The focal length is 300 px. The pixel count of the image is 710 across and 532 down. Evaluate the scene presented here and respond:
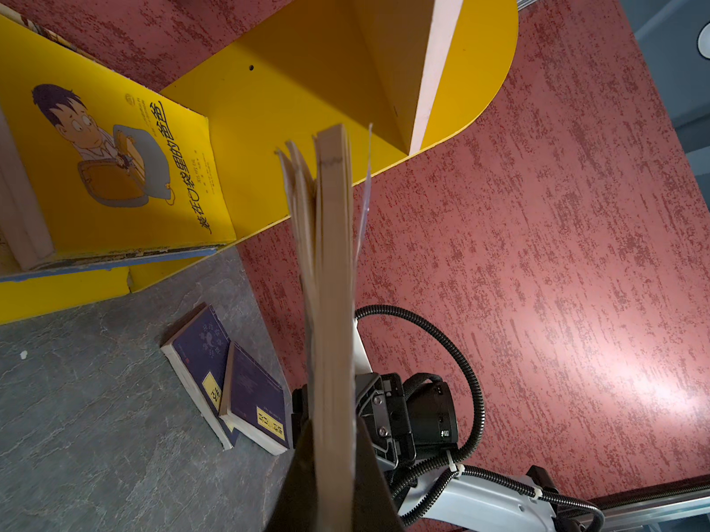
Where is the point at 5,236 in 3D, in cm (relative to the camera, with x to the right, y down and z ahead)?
(-20.3, -1.6, 15.8)

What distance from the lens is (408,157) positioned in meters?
0.332

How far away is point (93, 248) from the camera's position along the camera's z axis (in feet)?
0.590

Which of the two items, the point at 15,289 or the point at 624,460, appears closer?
the point at 15,289

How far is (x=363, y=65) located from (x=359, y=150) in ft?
0.265

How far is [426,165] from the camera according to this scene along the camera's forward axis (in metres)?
0.706

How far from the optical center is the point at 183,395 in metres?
0.414

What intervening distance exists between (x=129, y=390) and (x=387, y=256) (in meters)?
0.547

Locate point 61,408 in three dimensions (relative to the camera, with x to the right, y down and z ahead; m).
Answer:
(-0.289, 0.131, 0.272)

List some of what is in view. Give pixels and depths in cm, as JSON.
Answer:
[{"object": "yellow book", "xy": [104, 152], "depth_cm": 20.8}]

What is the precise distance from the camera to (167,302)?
445mm

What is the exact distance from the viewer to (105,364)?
0.326 metres

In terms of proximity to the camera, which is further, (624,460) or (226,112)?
(624,460)

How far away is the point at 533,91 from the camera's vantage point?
0.669 m

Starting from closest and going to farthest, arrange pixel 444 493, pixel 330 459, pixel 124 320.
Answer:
1. pixel 330 459
2. pixel 444 493
3. pixel 124 320

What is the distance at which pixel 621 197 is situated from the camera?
0.662m

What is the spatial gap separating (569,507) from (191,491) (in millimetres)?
481

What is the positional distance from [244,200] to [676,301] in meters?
0.857
